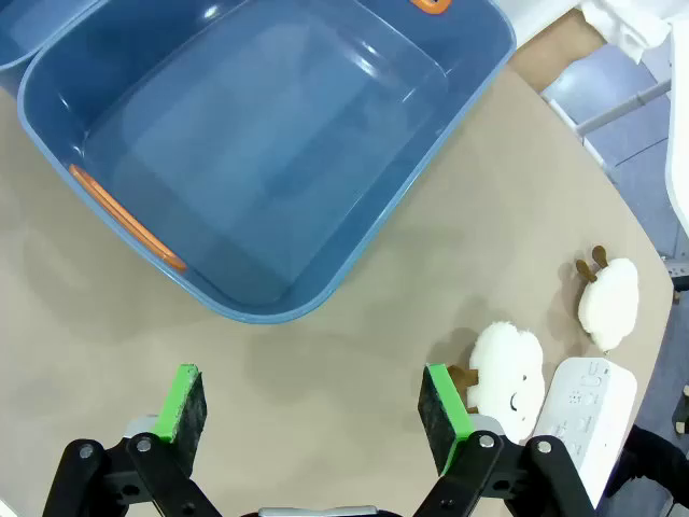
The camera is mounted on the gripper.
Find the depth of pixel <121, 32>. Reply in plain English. Close to 184 millimetres.
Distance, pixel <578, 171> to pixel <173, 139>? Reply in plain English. Best guess: 376 millimetres.
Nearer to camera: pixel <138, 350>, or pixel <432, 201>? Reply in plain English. Pixel <138, 350> is in front.
